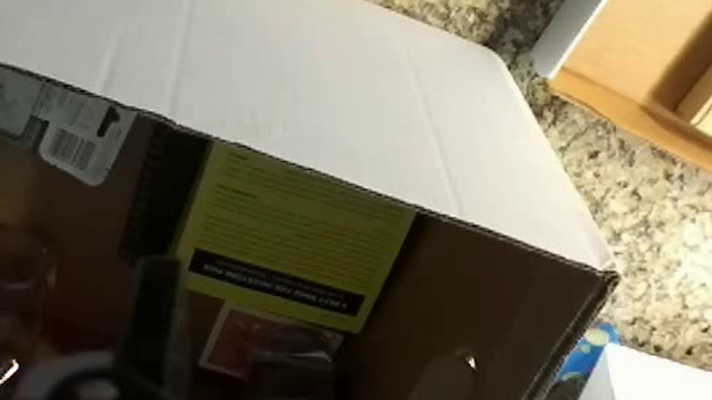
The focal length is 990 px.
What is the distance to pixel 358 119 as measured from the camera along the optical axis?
448 mm

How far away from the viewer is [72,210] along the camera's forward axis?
66.8 centimetres

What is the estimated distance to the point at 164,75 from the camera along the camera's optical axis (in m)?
0.401

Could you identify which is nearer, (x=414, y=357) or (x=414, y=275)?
(x=414, y=357)

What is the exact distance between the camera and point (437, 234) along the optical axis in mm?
618

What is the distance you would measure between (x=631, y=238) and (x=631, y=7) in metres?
0.177

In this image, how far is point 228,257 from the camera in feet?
2.137

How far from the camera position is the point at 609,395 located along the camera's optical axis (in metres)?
0.702

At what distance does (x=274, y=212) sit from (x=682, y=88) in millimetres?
277

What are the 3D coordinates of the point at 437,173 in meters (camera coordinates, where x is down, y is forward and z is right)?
(-0.011, 0.434, 0.035)

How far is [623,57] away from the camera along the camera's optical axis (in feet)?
2.120

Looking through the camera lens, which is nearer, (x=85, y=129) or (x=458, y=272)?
(x=458, y=272)

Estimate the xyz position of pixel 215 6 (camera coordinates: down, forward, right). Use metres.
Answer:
(-0.099, 0.499, -0.071)

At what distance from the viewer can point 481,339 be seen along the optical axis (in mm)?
510

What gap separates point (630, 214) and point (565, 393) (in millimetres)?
156

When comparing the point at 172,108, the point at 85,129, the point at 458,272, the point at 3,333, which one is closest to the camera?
the point at 172,108

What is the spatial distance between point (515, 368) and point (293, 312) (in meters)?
0.242

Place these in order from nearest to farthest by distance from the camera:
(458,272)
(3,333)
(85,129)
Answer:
(458,272)
(85,129)
(3,333)

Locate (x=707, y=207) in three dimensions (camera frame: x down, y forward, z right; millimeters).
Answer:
(5, 717, 244)

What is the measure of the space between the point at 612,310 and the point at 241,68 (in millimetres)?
419

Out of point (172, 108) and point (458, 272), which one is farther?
point (458, 272)

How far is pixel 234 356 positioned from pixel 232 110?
362 mm

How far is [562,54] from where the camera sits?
0.608 m
